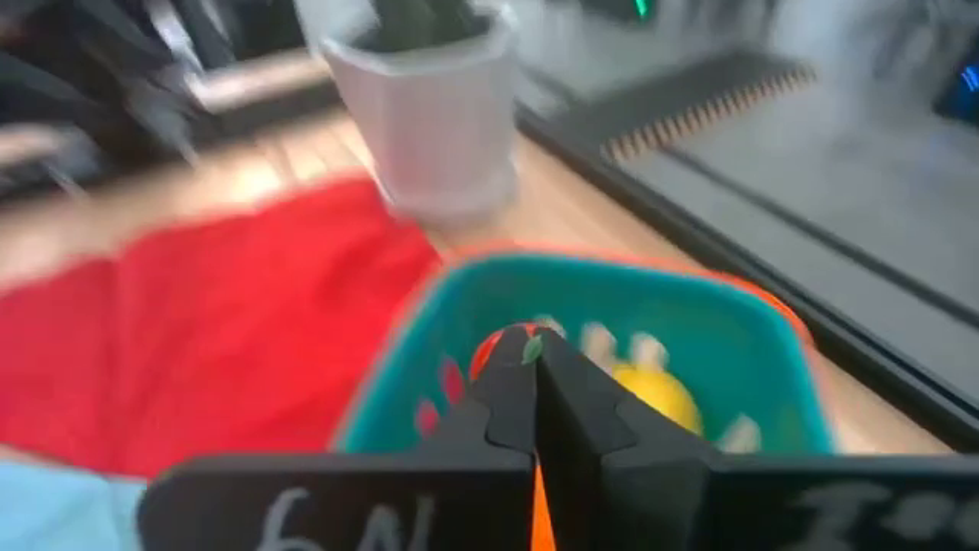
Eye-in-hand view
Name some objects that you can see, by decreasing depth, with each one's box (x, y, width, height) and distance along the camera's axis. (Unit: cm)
white plant pot: [324, 8, 192, 214]; 34.9 cm
red cloth: [0, 176, 437, 300]; 33.9 cm
light blue cloth: [0, 462, 145, 89]; 25.9 cm
teal plastic bin: [335, 251, 497, 202]; 22.9 cm

